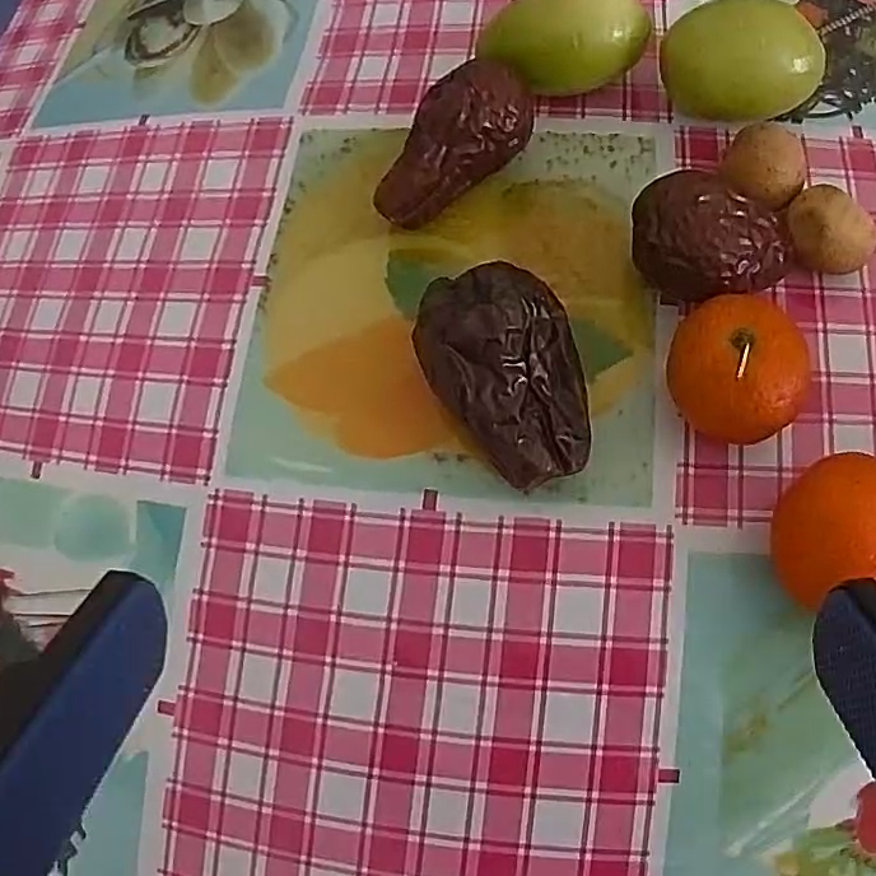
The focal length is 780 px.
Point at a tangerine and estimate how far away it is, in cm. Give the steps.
Pixel: (735, 352)
Opposite edges: (696, 306), (778, 429)
Apparent size = √((778 − 696)² + (429 − 306)²) = 148 px
Physical size ≈ 3.4 cm
Depth = focal length × physical size / apparent size = 780 × 3.4 / 148 = 17.9 cm
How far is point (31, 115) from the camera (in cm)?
26.2
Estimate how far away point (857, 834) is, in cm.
14.4
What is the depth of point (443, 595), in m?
0.181
